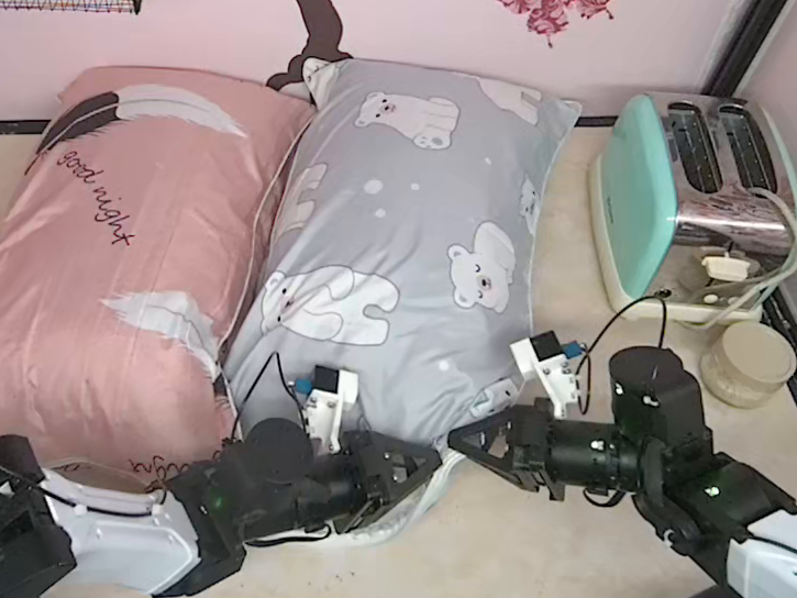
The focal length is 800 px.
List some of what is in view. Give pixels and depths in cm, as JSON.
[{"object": "pink feather pillow", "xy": [89, 309], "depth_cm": 84.4}, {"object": "cream ceramic cup", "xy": [751, 362], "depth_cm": 89.7}, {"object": "mint green chrome toaster", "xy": [699, 195], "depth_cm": 89.8}]
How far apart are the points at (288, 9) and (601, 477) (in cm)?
73.6
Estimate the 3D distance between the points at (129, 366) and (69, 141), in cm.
35.2
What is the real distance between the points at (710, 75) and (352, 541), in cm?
88.7
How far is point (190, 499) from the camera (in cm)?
66.3
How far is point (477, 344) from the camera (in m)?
0.832
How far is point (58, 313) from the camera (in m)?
0.859
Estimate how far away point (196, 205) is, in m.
0.961
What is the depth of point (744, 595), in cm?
57.7
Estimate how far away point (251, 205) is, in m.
1.051
